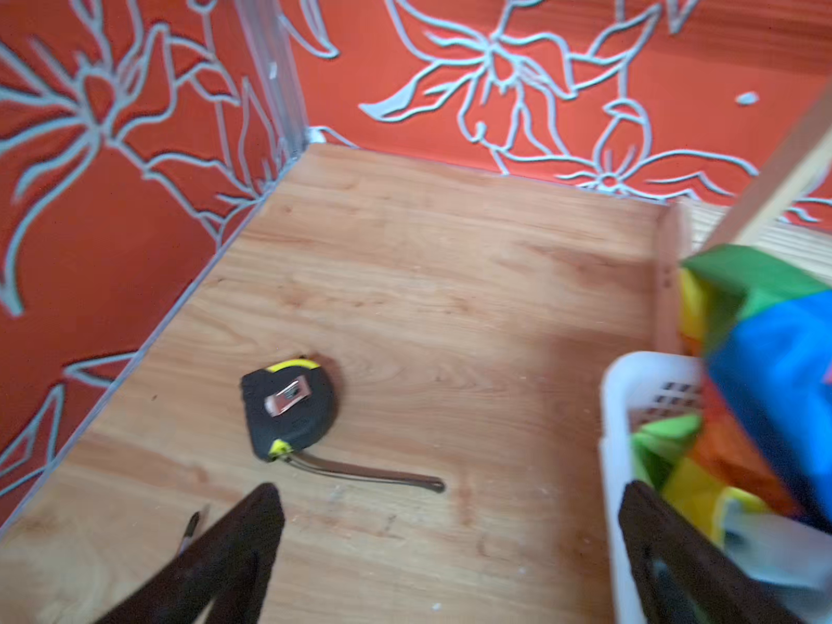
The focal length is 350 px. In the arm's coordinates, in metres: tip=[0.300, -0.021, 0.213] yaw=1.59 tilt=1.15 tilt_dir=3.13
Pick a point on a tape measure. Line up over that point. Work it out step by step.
Tape measure: pixel (288, 393)
Going straight down, the gripper lands at: (431, 563)
Error right in the picture ≈ -0.119 m
Error up in the picture ≈ 0.104 m
Picture right, in the arm's axes = (cos(yaw), sin(yaw)) = (cos(1.59), sin(1.59)) = (-0.019, 1.000)
Picture up, in the arm's axes = (-sin(yaw), cos(yaw)) = (-1.000, -0.019)
Move = error right × picture right + error up × picture up = -0.119 × (-0.019, 1.000) + 0.104 × (-1.000, -0.019) = (-0.102, -0.121) m
New position = tip + move = (0.300, -0.021) + (-0.102, -0.121) = (0.198, -0.142) m
Distance to move = √((-0.102)² + (-0.121)²) = 0.158 m
Lined up before the move (within 0.02 m)? 0.158 ≥ 0.02, so no
